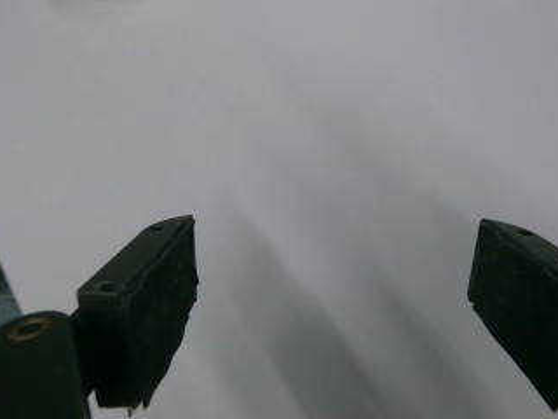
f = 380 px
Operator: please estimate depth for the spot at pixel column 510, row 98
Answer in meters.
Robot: 0.150
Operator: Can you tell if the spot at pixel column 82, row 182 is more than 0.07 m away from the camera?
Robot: Yes
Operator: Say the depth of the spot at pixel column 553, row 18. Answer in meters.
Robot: 0.164
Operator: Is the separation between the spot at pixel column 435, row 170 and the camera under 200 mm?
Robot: Yes
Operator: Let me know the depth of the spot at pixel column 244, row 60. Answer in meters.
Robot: 0.180
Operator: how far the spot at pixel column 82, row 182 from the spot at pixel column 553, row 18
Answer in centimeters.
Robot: 22.0
